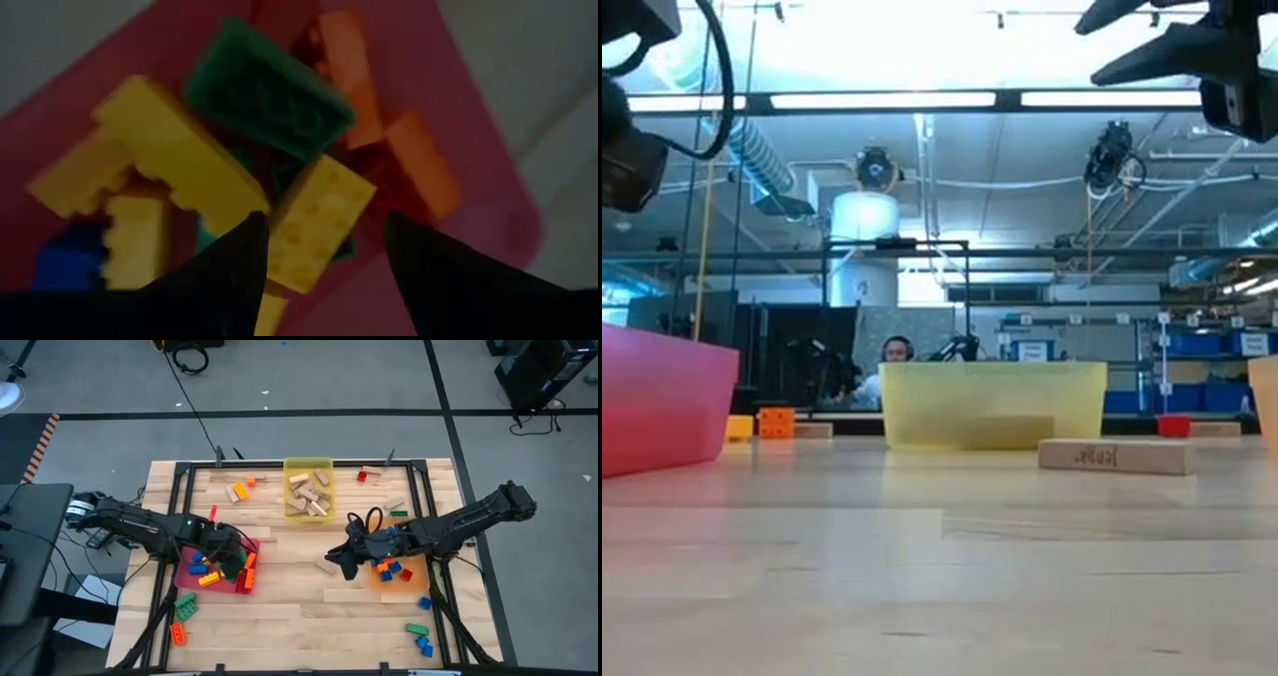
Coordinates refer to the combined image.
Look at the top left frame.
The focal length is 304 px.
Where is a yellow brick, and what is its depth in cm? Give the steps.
Pixel: (316, 224)
Edges: (274, 281), (347, 169)
Apparent size = sqrt((347 - 274)^2 + (281 - 169)^2) = 134 px
True size ≈ 6.3 cm
Depth = focal length * true size / apparent size = 304 * 6.3 / 134 = 14.3 cm
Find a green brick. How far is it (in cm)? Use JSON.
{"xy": [267, 89], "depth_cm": 10.8}
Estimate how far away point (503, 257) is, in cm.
24.1
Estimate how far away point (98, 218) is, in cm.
14.4
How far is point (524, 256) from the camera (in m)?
0.246
